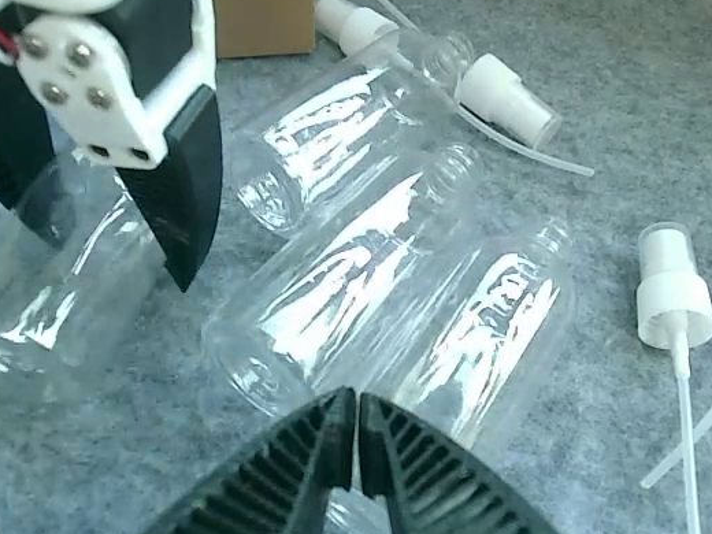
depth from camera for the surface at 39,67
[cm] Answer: 12.2 centimetres
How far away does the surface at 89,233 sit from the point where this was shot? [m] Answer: 0.200 metres
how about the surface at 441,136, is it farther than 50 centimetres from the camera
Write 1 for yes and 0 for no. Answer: 0
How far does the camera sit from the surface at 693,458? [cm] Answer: 16.8 centimetres
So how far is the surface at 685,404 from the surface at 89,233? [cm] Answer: 18.9 centimetres
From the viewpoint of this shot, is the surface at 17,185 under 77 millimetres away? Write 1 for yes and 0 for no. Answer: 0
